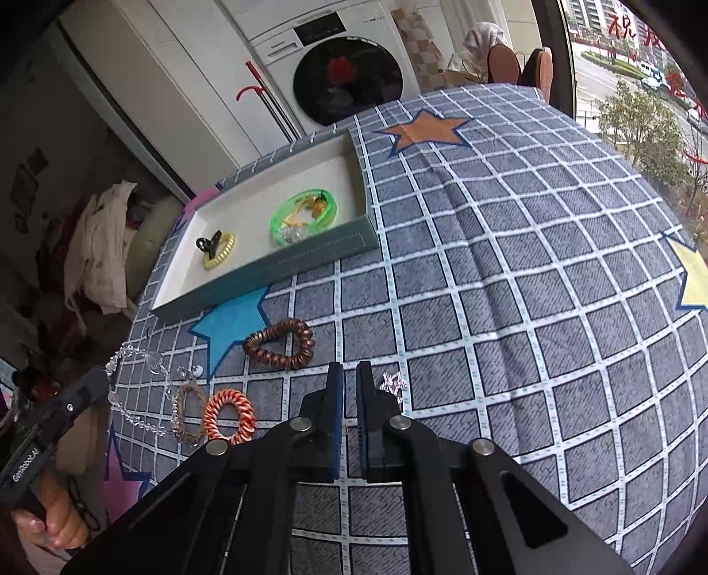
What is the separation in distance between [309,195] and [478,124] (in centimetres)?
25.2

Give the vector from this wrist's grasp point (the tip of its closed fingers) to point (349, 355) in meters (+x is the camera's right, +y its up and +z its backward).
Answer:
(0.001, 0.000, -0.058)

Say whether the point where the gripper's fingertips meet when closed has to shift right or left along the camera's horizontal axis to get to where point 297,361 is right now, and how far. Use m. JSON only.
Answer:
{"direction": "left", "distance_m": 0.036}

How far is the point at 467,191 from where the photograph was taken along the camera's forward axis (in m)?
0.219

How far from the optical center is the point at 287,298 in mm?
240

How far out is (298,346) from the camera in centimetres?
20.8

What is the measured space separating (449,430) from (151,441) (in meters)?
0.301

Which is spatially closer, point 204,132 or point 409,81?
point 204,132

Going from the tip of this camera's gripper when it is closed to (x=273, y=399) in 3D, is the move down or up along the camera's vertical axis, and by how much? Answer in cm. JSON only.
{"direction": "down", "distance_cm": 3.6}

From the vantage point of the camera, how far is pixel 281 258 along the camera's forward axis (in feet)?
0.754

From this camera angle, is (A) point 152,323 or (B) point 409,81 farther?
(B) point 409,81

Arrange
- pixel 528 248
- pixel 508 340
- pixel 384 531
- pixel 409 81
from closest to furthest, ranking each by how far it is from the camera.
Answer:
pixel 384 531, pixel 508 340, pixel 528 248, pixel 409 81

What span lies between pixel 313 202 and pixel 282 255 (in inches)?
3.74

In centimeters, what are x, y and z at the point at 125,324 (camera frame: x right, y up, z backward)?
(-107.1, -11.0, -100.2)

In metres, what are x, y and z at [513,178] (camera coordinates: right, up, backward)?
(0.164, 0.122, -0.209)

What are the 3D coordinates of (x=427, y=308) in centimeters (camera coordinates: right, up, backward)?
(5.6, -0.4, -18.1)

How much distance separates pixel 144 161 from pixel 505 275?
1376 mm

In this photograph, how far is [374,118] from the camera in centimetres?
39.4

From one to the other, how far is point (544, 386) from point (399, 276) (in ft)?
0.428

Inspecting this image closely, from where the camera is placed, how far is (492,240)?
0.185 m

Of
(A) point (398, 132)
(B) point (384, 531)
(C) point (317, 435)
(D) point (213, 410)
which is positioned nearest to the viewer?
(C) point (317, 435)

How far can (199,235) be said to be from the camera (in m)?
0.402

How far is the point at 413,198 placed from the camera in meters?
0.244

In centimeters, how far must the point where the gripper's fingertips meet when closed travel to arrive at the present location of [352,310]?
8.2

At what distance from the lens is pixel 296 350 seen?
0.679 ft

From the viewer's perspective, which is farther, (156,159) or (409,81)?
(409,81)

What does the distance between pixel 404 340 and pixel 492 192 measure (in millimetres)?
162
